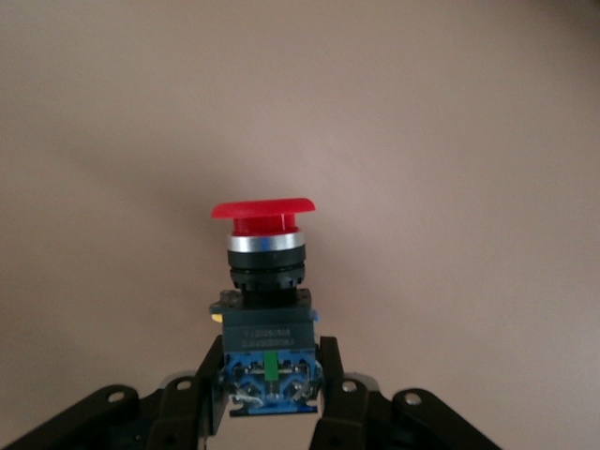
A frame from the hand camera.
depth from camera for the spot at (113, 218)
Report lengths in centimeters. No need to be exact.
approximately 32cm
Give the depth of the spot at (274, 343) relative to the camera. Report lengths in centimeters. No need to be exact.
approximately 13cm
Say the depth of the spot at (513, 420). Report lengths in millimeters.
approximately 352mm
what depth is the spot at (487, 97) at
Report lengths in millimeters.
approximately 315mm
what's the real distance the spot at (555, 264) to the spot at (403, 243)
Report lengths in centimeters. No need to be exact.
approximately 15cm
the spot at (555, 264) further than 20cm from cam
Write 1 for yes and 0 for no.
1
